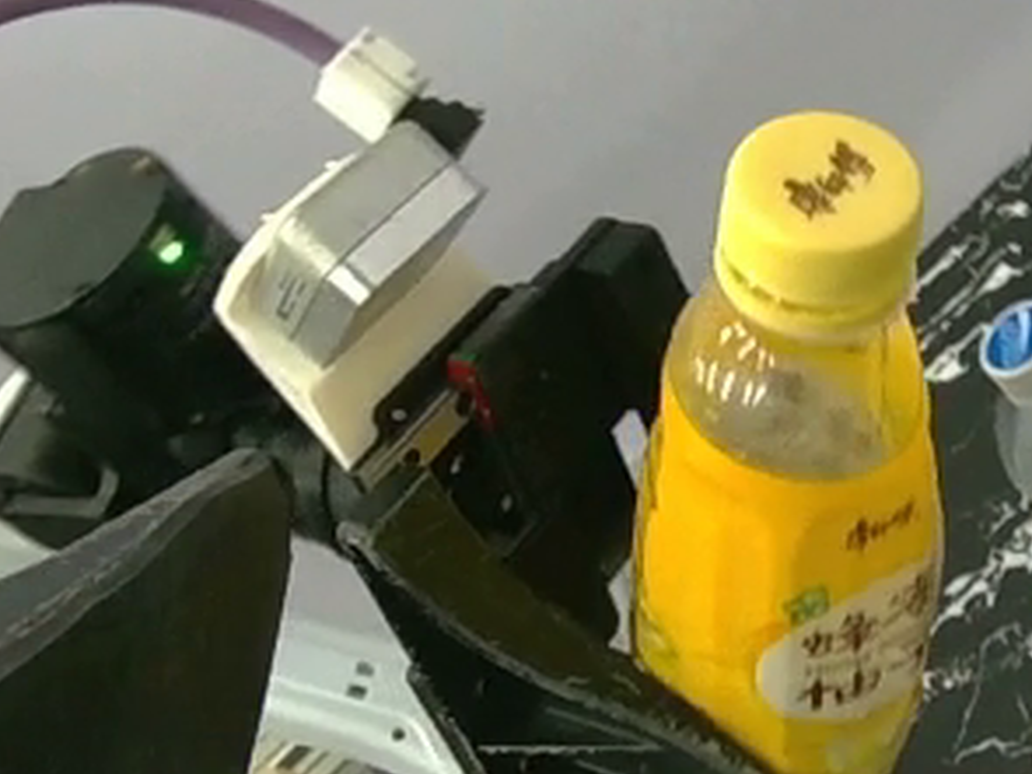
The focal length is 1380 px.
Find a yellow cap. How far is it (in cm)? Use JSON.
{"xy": [820, 225], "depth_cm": 19.7}
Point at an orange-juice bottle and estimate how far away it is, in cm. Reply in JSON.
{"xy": [788, 509], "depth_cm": 23.8}
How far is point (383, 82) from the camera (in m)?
0.30
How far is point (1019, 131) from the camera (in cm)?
83.6
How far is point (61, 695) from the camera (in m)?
0.10
